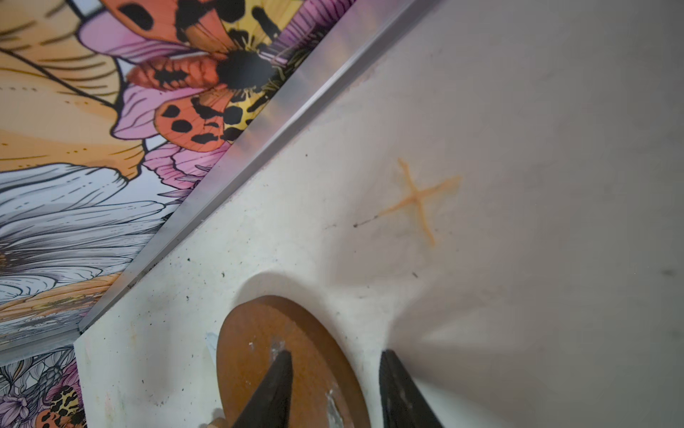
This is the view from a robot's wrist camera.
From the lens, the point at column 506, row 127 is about 7.1cm away.
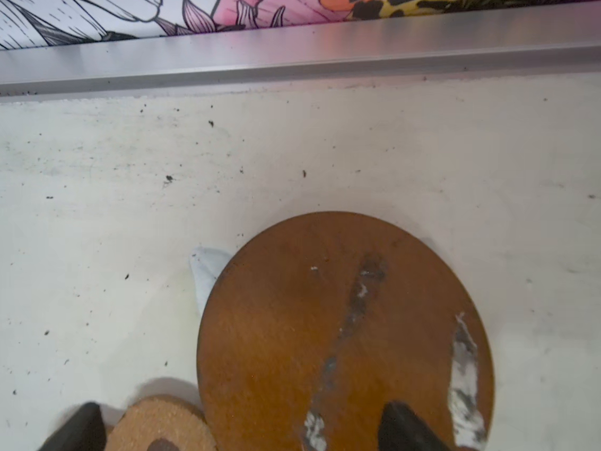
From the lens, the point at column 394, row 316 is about 14.6cm away.
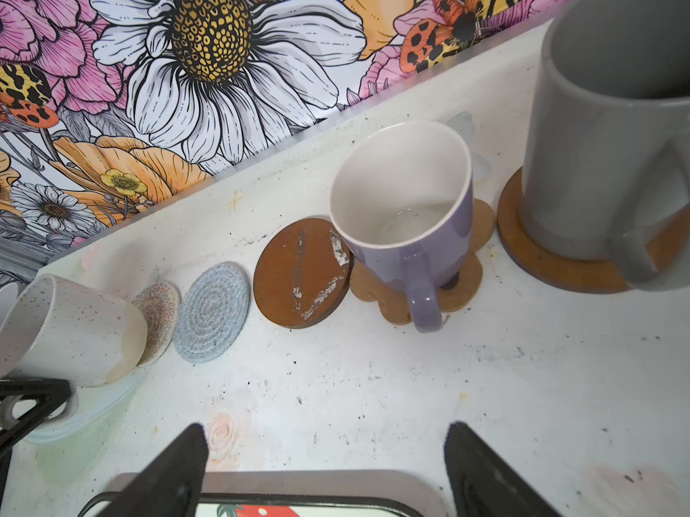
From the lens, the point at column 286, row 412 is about 23.8cm away.
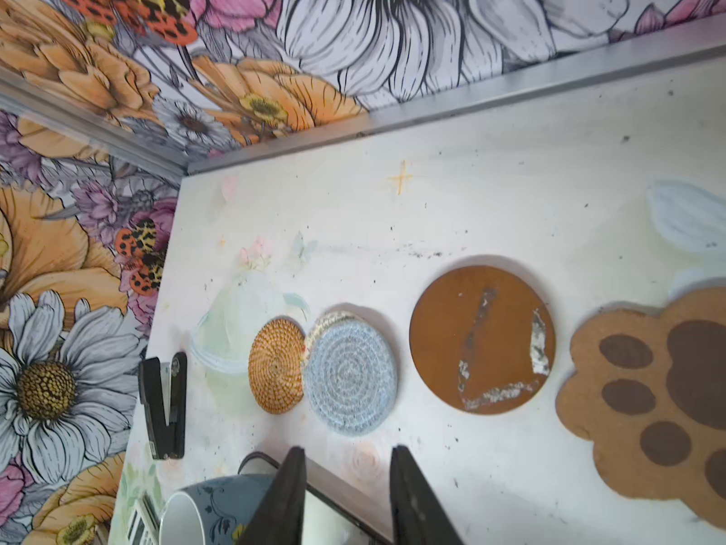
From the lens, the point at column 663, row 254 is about 20.6cm away.
